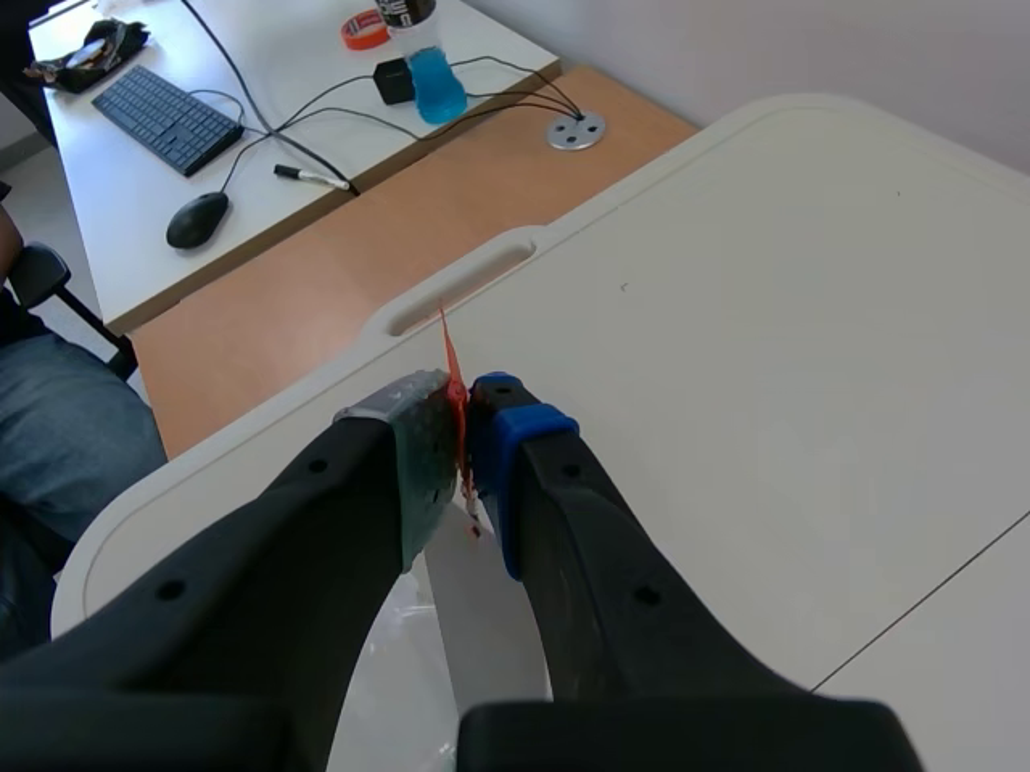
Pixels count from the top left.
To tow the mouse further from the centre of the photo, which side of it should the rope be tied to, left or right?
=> left
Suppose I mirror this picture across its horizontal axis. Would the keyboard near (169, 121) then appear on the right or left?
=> left
